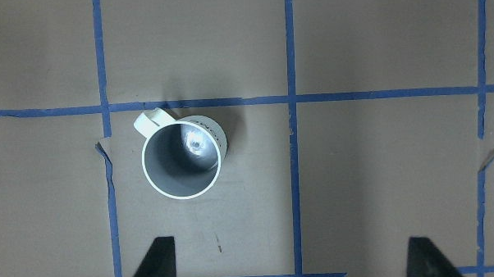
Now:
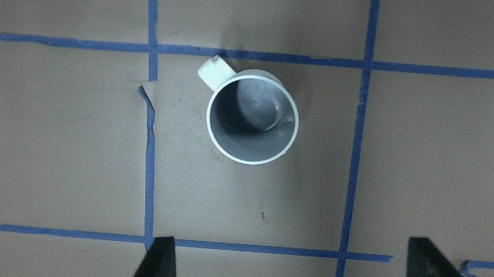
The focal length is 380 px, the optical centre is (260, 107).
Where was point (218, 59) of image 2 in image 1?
[158, 111]
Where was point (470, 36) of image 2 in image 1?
[377, 63]
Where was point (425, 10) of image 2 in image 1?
[333, 46]
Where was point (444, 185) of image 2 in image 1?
[382, 200]
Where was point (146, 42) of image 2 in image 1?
[99, 103]
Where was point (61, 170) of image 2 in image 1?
[35, 226]
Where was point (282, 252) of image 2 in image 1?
out of view
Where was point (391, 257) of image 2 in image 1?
[344, 274]
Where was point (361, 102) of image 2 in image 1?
[292, 133]
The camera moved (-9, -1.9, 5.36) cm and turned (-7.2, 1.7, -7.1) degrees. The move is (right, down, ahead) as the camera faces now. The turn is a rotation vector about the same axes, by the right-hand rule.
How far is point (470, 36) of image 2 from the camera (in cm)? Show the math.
Match in image 1: (377, 63)
Lens distortion: small
Corrected for the turn = (377, 63) rotated by (7.2, -1.7, 7.1) degrees = (375, 29)
Disparity in x = 375 - 470 = -95 px
Pixels from centre = 375 - 260 = 115 px
Depth = (focal length * move right - pixels from centre * move ahead) / disparity = (380 * (-9) - 115 * 5.36) / (-95) = (-3420 - 616.4) / (-95) = -4036.4 / (-95) = 42.5 cm
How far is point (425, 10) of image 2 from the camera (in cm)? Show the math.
Match in image 1: (333, 46)
Lens distortion: small
Corrected for the turn = (333, 46) rotated by (7.2, -1.7, 7.1) degrees = (333, 5)
Disparity in x = 333 - 425 = -92 px
Pixels from centre = 333 - 260 = 73 px
Depth = (focal length * move right - pixels from centre * move ahead) / disparity = (380 * (-9) - 73 * 5.36) / (-92) = (-3420 - 391.28) / (-92) = -3811.28 / (-92) = 41.4 cm
